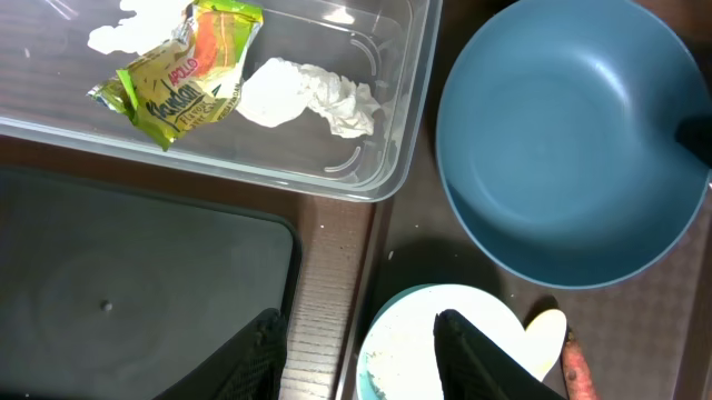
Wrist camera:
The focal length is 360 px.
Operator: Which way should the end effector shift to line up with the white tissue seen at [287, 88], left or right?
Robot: Should be left.
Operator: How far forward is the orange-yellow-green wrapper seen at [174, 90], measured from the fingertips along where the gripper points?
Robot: Approximately 150 millimeters.
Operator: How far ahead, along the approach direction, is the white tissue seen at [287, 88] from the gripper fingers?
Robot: The white tissue seen at [287, 88]: 179 millimeters.
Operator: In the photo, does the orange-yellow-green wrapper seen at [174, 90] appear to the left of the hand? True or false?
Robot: true
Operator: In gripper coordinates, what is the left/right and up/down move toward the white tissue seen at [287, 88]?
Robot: Move the gripper 47 millimeters left and 34 millimeters up.
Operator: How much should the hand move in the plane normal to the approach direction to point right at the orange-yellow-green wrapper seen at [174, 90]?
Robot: Go 109 millimeters left and 37 millimeters up.
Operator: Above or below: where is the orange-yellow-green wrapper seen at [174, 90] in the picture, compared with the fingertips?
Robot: The orange-yellow-green wrapper seen at [174, 90] appears above the fingertips in the picture.
